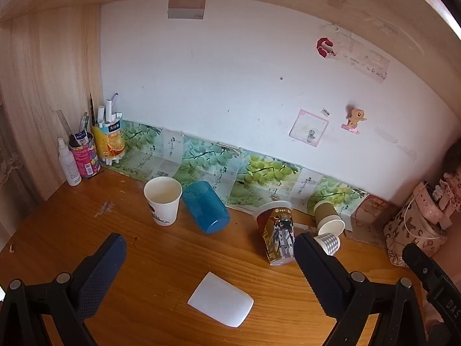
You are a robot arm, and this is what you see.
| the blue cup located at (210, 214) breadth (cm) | 6 |
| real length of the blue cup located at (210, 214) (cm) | 11 |
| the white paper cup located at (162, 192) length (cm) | 10 |
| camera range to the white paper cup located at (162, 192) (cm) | 39 |
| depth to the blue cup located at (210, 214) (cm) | 38 |
